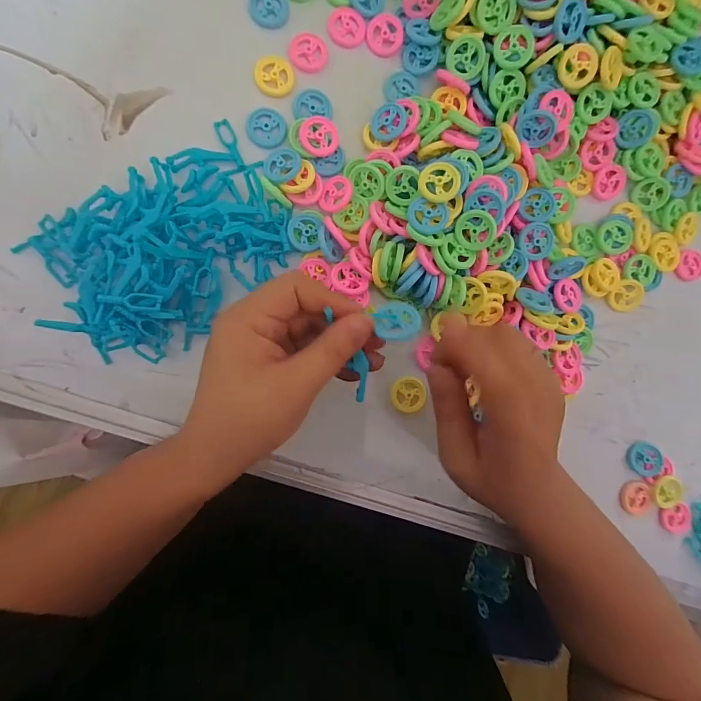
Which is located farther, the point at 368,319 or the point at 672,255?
the point at 672,255

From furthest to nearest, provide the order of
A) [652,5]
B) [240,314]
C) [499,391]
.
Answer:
[652,5], [240,314], [499,391]

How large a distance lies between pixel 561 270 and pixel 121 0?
395mm

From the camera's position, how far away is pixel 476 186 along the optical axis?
27.0 cm

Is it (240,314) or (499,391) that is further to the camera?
(240,314)

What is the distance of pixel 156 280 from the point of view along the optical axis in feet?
0.853

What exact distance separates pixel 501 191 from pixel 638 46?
0.163 m

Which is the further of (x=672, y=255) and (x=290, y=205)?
(x=672, y=255)

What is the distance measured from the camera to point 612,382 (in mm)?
340

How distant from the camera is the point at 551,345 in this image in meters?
0.305

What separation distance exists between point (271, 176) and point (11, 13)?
207 millimetres

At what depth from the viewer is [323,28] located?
0.284 meters

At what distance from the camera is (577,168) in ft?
1.027

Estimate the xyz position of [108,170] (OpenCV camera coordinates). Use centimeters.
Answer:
(-17.4, -13.2, 27.4)

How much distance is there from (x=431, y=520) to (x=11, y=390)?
32.5cm

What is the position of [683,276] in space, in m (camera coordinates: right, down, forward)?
(0.323, -0.073, 0.348)

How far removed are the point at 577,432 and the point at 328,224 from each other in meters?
0.287

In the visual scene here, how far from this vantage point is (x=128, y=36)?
0.271 m

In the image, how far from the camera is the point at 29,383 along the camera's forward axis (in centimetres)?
28.1

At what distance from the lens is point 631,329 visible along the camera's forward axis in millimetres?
337

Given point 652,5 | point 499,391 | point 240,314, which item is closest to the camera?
point 499,391

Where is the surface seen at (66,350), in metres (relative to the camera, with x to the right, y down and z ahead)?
(-0.201, -0.002, 0.282)

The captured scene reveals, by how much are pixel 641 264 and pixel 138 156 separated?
426 mm
